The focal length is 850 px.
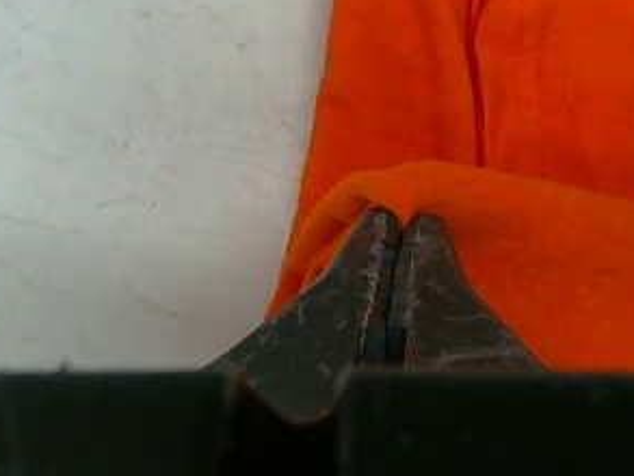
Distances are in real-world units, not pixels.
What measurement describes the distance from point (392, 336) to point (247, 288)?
149 millimetres

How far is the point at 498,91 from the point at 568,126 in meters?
0.021

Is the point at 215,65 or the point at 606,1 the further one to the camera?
the point at 215,65

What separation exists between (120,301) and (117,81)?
6.1 cm

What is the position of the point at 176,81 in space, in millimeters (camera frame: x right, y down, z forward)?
(-39, -45, 245)

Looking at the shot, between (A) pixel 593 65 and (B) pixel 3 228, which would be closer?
(A) pixel 593 65

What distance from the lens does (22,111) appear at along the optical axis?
247mm

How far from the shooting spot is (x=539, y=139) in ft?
0.729

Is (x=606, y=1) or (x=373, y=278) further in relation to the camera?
(x=606, y=1)

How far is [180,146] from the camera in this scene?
244mm

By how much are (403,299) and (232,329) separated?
14.2cm

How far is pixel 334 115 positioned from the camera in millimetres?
223

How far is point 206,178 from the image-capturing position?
0.796ft

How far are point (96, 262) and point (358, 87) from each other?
0.086 m

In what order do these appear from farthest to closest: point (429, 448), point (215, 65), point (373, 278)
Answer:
point (215, 65) > point (373, 278) > point (429, 448)

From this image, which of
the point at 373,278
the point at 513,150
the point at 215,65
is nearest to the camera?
the point at 373,278

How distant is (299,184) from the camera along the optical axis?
24.1 centimetres

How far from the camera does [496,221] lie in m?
0.156

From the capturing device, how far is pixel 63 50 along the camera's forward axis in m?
0.247

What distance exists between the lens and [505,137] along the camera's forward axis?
0.723 feet

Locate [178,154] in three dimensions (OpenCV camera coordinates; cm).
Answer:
(-3.8, -2.4, 24.4)

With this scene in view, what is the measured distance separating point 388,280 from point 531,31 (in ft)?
0.445

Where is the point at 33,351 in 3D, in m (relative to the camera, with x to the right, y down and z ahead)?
(-0.074, 0.029, 0.243)
